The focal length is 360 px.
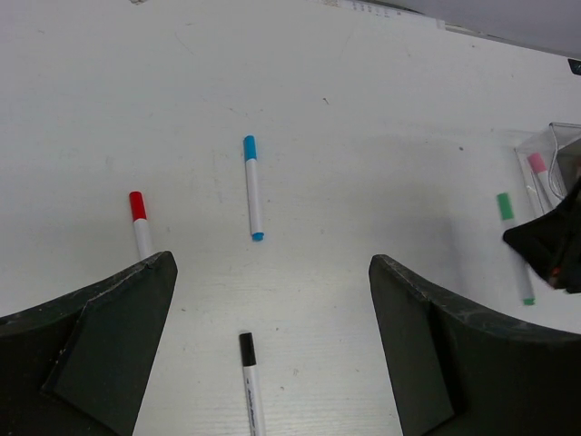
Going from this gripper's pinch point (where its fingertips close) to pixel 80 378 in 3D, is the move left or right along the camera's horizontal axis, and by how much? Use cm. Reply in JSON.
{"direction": "left", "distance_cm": 4.2}

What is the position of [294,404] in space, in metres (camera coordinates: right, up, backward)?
(0.011, -0.177, -0.342)

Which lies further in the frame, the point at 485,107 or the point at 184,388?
the point at 485,107

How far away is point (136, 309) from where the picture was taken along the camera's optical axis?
4.44 inches

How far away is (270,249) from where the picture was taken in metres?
0.383

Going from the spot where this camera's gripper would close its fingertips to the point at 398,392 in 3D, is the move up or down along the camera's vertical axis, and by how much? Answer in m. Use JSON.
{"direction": "down", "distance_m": 0.038}

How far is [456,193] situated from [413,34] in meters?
0.264

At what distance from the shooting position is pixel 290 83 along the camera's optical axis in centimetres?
45.8

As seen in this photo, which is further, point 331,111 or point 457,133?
point 457,133

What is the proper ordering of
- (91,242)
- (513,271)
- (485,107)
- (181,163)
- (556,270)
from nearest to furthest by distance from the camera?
1. (556,270)
2. (91,242)
3. (181,163)
4. (513,271)
5. (485,107)

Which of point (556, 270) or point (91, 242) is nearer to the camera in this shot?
point (556, 270)

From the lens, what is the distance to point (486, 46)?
0.584m

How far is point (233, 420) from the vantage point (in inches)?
12.79

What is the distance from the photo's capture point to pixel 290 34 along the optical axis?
484mm

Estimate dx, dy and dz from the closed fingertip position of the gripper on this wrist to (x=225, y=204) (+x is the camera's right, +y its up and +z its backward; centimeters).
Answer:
(-5.7, 3.5, -23.7)

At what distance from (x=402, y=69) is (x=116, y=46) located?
38.4 centimetres

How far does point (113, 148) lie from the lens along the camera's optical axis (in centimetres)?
37.4

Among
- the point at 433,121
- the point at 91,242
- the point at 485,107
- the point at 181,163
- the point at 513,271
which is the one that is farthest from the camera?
the point at 485,107

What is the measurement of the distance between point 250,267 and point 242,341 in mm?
73

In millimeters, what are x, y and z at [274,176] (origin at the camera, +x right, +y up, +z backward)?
(-10, 51, -411)

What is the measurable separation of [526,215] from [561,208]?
22.0 cm

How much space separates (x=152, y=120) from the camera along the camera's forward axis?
39.4 centimetres

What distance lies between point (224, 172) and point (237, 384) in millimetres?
219

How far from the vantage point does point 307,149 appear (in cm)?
43.3

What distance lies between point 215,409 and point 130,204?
8.40 inches

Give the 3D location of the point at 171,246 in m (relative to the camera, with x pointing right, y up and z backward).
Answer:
(-0.113, -0.025, -0.358)

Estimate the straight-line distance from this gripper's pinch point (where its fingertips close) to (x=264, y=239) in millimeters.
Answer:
236
